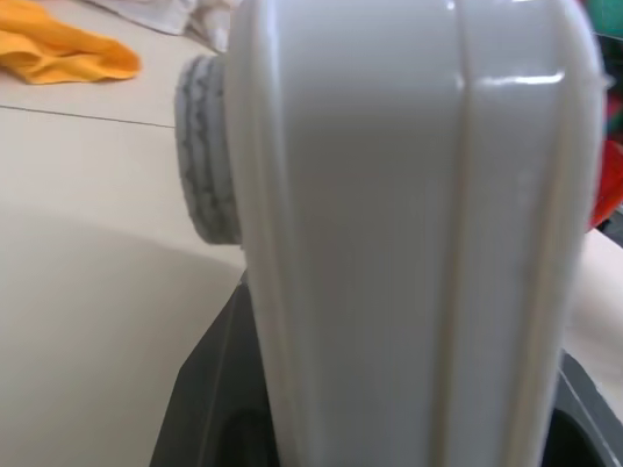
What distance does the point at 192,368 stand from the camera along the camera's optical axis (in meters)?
0.066

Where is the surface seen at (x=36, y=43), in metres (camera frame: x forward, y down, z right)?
(0.309, -0.131, -0.189)

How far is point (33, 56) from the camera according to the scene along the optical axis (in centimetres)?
29.5

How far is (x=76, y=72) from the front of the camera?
0.331 meters

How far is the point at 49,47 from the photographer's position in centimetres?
31.9

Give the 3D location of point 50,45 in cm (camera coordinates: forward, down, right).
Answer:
(31.9, -13.4, -18.6)

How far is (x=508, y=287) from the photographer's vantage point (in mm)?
57

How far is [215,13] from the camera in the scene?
555mm

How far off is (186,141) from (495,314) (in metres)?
0.045

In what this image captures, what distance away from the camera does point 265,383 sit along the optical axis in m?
0.063

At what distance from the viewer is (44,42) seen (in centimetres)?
31.5

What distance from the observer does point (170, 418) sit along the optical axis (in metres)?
0.061

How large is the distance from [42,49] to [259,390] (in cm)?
34.2

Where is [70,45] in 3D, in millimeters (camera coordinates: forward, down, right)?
(331, -139, -178)
